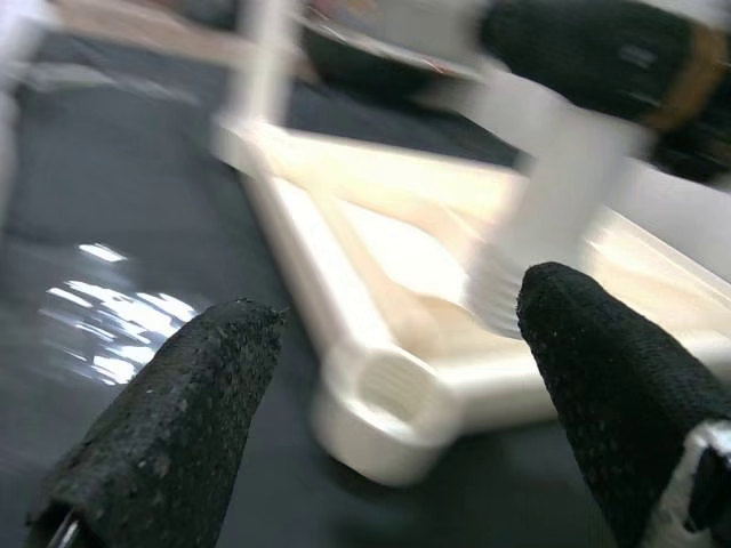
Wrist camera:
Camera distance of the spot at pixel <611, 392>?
around 69 mm
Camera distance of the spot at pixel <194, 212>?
around 378 mm
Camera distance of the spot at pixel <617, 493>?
around 67 mm
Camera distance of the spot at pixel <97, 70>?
around 566 mm
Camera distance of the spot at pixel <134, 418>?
around 58 mm
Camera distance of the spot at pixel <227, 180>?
around 449 mm
